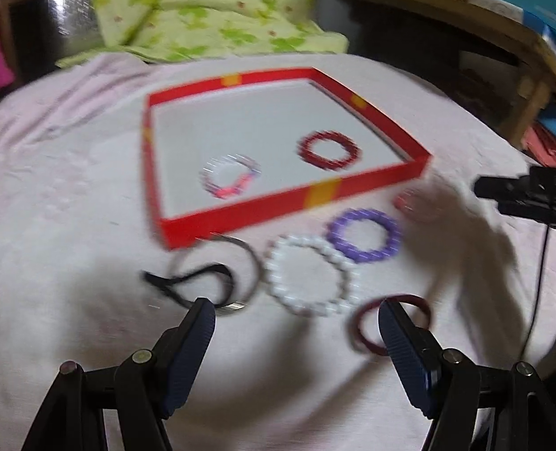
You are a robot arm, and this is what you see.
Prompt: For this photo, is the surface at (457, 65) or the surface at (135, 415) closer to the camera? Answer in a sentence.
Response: The surface at (135, 415) is the nearer one.

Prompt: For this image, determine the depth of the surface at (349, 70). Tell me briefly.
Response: Depth: 51.5cm.

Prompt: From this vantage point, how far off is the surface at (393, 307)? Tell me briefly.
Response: 10.1cm or so.

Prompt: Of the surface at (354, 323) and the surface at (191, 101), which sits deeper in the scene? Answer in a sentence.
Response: The surface at (191, 101) is the farther one.

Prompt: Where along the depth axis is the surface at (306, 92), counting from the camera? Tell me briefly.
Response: Looks like 38.1cm.

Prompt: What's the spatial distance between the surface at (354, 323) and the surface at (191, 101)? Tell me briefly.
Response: Straight line: 35.1cm.

